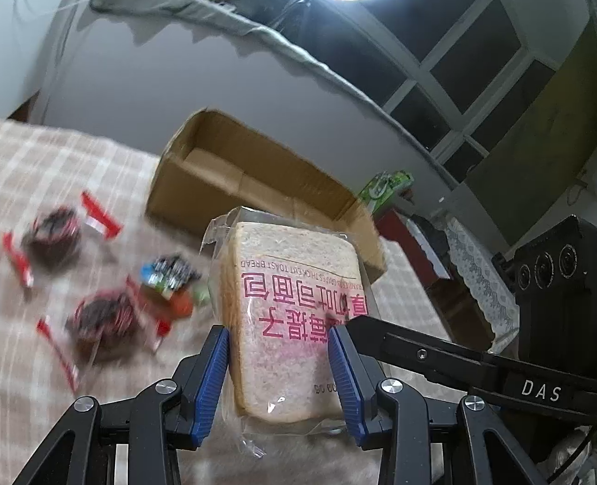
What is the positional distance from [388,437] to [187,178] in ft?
0.71

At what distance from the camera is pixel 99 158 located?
237mm

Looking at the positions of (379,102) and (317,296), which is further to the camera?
(379,102)

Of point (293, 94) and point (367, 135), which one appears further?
point (367, 135)

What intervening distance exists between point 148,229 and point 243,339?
170 millimetres

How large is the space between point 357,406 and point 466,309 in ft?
5.43

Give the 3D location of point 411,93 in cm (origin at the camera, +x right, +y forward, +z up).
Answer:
(75.7, 160.5, 98.8)

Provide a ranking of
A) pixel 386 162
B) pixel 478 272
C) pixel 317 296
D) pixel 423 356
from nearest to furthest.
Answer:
pixel 423 356 → pixel 317 296 → pixel 386 162 → pixel 478 272

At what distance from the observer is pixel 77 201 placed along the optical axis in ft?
0.63

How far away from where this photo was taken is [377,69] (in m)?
1.44

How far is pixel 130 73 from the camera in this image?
19.95 inches

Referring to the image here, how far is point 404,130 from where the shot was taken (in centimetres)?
89.9

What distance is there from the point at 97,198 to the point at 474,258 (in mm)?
1362

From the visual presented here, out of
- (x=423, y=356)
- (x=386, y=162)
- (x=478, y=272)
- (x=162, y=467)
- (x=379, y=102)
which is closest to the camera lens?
(x=162, y=467)

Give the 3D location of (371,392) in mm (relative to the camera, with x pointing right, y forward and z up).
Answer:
(22, 74, -44)

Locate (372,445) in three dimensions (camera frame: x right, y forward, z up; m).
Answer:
(0.022, 0.063, -0.056)

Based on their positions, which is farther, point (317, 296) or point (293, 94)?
point (293, 94)

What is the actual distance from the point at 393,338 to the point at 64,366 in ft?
0.59

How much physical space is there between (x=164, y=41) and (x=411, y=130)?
180.6cm

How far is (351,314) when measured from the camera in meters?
0.14

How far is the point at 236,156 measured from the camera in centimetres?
37.0

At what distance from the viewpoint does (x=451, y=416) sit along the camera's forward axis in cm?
6.4

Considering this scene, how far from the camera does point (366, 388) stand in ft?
0.25
